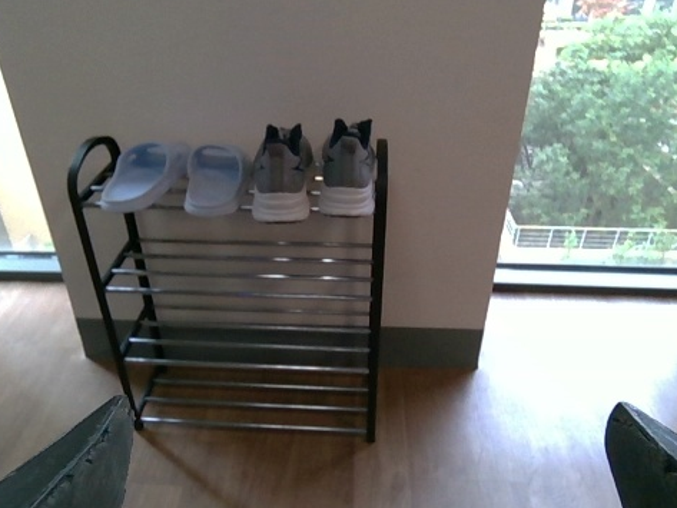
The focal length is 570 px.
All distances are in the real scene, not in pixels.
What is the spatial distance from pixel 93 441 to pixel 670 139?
1.67 metres

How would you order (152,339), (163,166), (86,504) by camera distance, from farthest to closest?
(152,339) > (163,166) > (86,504)

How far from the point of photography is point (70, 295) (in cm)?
127.7

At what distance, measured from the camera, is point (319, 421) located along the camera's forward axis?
1116 mm

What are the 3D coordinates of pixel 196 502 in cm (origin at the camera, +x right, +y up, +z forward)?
(-24.2, -42.6, 94.2)

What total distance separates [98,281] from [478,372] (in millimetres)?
816

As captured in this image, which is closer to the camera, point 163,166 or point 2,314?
point 163,166

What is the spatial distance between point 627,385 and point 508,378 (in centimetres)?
25.1

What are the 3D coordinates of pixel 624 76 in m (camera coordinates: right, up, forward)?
(0.685, 0.424, 1.402)

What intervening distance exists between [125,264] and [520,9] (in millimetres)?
863

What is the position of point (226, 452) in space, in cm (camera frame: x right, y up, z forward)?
(-20.8, -37.2, 103.7)

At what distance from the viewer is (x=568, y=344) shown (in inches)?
53.16

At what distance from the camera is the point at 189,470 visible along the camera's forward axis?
1.00 m

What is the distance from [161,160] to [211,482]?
56.6 centimetres

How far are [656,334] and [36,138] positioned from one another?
1434mm

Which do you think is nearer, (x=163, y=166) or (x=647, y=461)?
(x=647, y=461)

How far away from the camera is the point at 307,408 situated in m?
1.11

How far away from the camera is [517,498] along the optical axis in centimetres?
98.1

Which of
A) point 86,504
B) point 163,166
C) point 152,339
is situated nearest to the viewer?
point 86,504

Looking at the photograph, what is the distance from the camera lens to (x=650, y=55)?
1377 millimetres

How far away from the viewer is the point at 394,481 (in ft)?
3.28

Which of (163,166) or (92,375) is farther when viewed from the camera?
(92,375)

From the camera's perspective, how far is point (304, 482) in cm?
98.8
